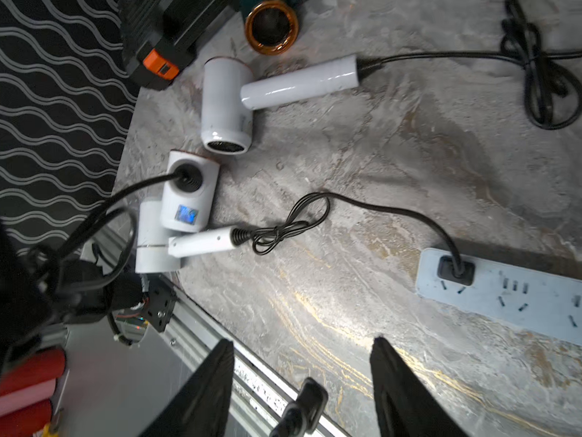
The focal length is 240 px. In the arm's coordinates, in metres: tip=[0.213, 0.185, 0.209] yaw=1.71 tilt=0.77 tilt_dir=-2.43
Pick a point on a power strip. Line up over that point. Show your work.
Power strip: pixel (551, 314)
Going straight down, the gripper lands at: (388, 292)
Offset right in the picture ~ 0.124 m
Offset up in the picture ~ -0.003 m
Picture right, in the arm's axes = (cos(yaw), sin(yaw)) = (cos(1.71), sin(1.71)) = (-0.139, 0.990)
Picture up, in the arm's axes = (-sin(yaw), cos(yaw)) = (-0.990, -0.139)
Move = offset right * picture right + offset up * picture up = 0.124 * (-0.139, 0.990) + (-0.003) * (-0.990, -0.139) = (-0.014, 0.123) m
New position = tip + move = (0.213, 0.185) + (-0.014, 0.123) = (0.199, 0.308) m
Length of the move = sqrt((-0.014)**2 + 0.123**2) = 0.124 m
Lined up already (within 0.02 m)? 0.124 >= 0.02, so no
